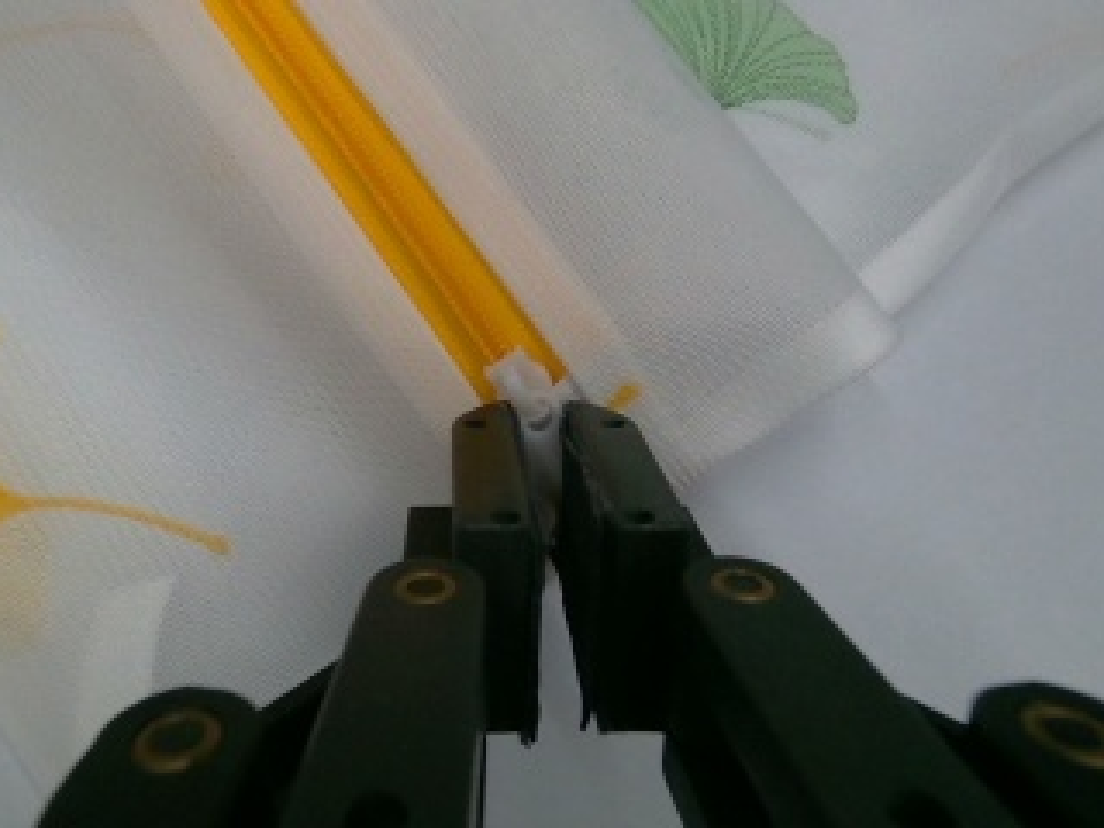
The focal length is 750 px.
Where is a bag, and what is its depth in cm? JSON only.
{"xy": [5, 260], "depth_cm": 12.0}
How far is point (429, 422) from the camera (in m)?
0.11
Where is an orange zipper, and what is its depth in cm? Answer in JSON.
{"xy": [367, 191], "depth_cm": 11.1}
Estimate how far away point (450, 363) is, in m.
0.11
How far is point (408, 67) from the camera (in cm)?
11.4
